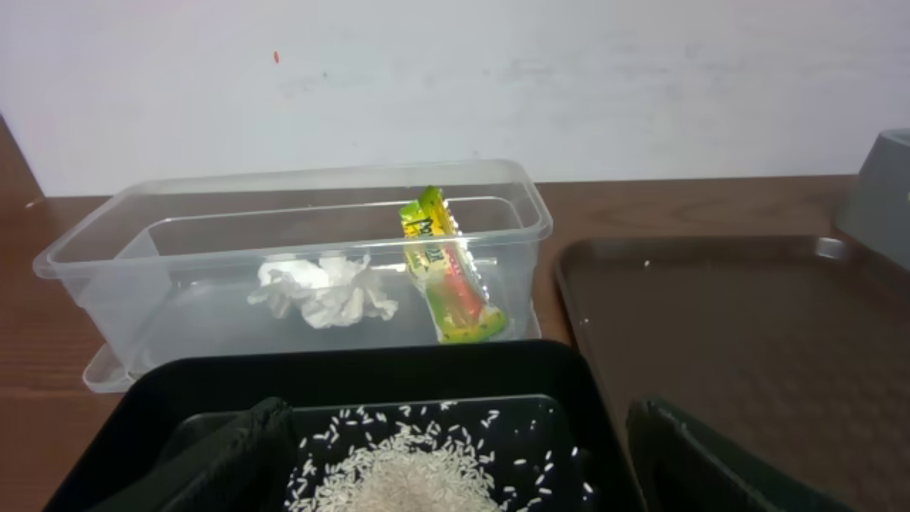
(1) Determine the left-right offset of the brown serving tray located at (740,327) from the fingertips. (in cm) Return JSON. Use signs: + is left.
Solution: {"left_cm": -21.9}
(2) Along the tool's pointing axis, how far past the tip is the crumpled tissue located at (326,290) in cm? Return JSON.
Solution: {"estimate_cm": 19.7}
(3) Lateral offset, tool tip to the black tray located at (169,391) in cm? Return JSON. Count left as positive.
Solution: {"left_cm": 18.0}
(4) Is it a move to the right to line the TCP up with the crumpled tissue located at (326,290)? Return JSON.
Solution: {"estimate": false}
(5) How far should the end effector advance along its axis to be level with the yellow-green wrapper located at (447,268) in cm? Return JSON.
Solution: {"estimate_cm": 20.3}
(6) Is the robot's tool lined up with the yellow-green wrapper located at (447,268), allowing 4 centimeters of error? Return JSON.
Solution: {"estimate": false}
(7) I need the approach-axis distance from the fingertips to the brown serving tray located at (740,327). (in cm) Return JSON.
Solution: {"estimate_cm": 22.6}
